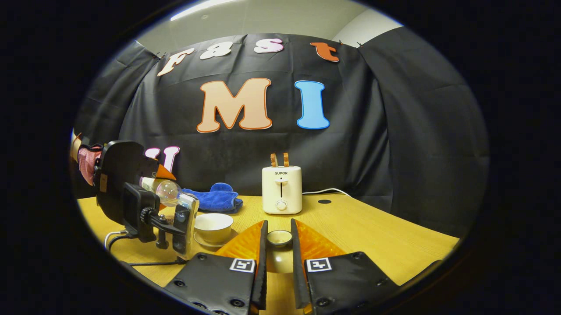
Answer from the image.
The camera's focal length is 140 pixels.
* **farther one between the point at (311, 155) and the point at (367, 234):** point at (311, 155)
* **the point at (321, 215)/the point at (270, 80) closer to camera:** point at (321, 215)
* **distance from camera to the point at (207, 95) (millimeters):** 598
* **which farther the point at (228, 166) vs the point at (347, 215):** point at (228, 166)
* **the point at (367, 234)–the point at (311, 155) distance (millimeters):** 514
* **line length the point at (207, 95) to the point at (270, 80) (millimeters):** 354
